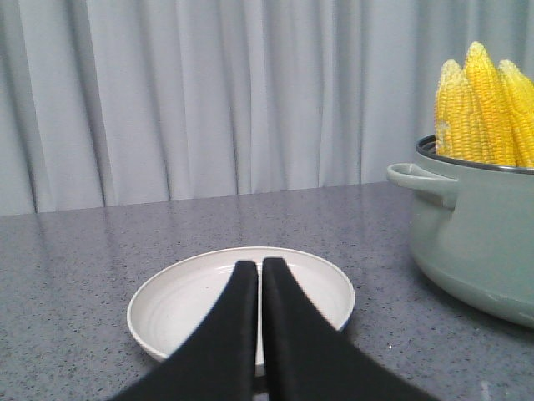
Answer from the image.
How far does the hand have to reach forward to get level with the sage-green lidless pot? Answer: Roughly 18.3 cm
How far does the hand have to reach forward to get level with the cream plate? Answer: Roughly 21.6 cm
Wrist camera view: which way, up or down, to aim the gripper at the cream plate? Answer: Down
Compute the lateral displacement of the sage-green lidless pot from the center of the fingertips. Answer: Right 16.9 cm
